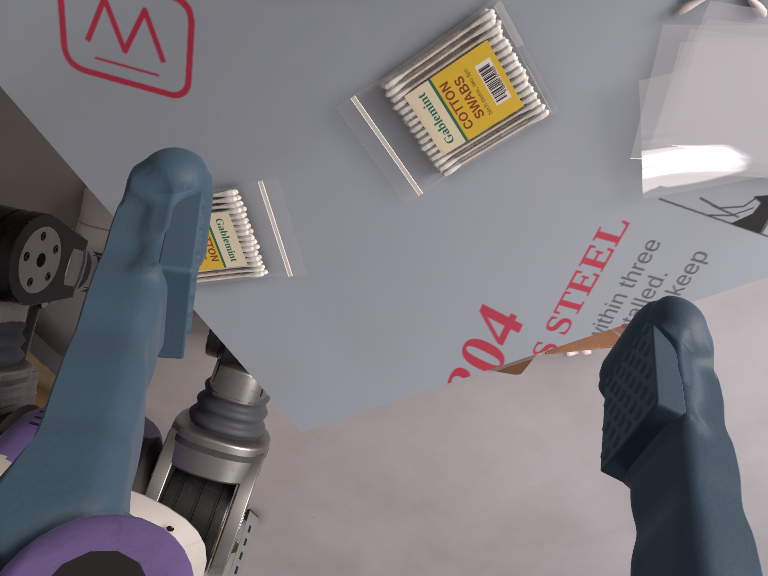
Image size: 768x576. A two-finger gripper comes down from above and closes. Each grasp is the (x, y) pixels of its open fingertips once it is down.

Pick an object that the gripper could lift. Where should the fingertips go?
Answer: [[401, 137], [530, 53]]

